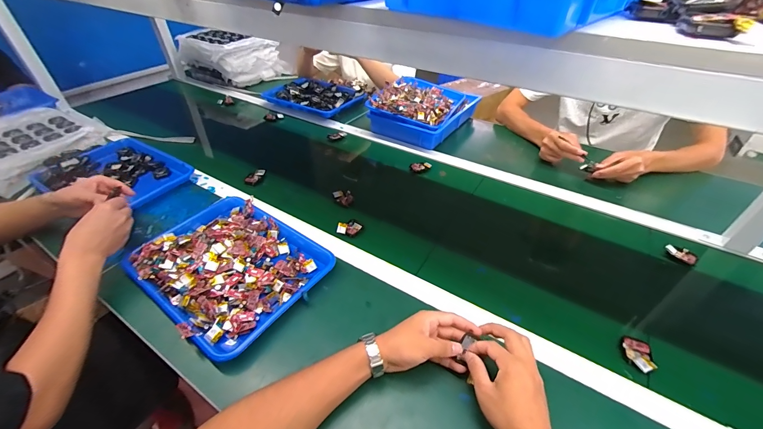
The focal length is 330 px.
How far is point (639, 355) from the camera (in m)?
0.480
